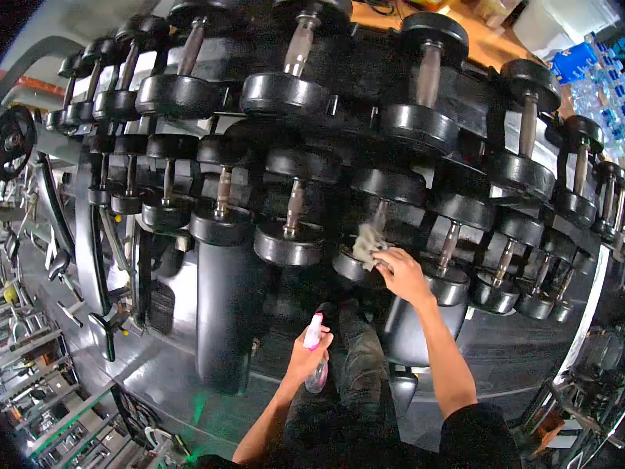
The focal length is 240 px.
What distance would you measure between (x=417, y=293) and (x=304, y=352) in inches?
9.86

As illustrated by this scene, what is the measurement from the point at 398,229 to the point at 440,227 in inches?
5.46

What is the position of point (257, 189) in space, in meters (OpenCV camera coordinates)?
(-0.158, -0.129, 0.667)

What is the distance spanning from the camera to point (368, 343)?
74.9cm

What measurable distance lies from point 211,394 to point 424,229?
1.190 metres

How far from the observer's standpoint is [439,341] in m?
0.369

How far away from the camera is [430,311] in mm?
396

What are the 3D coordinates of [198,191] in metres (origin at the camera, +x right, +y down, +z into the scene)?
(-0.368, -0.139, 0.701)

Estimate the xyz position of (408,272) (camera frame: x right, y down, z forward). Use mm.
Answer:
(191, 76, 447)

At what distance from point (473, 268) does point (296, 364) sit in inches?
23.85

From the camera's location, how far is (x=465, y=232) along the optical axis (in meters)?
0.615

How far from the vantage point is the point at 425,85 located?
290 millimetres

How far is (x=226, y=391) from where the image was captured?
0.909m

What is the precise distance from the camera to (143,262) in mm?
1307

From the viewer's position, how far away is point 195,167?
2.223ft

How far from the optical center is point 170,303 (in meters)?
1.370
